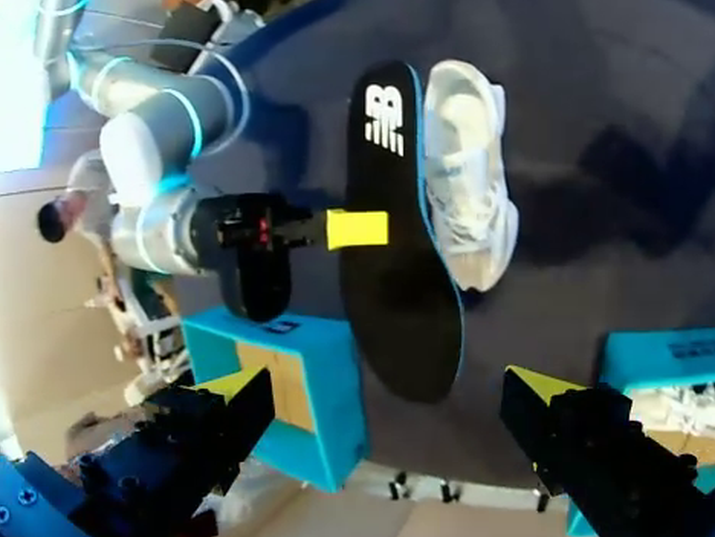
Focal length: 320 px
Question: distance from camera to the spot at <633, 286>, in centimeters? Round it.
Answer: 31 centimeters.

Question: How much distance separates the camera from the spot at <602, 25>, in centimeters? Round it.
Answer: 25 centimeters.

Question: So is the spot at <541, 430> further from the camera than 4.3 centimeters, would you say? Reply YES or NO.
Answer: YES.

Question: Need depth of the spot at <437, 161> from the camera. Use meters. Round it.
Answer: 0.27 meters.

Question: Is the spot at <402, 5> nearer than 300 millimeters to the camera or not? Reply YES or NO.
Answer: NO.

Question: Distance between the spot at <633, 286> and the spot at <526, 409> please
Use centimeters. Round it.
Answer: 39 centimeters.

